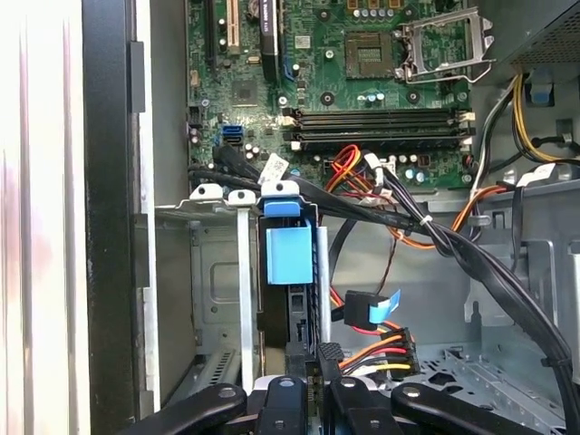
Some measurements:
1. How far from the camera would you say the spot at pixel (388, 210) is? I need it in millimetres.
That's 277 mm.
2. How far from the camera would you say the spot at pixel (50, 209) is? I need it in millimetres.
That's 323 mm.
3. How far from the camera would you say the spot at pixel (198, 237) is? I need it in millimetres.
That's 318 mm.
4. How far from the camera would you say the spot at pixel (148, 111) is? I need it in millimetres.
That's 158 mm.
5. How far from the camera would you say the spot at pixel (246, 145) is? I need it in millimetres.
That's 304 mm.
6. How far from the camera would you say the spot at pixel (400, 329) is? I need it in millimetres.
That's 197 mm.
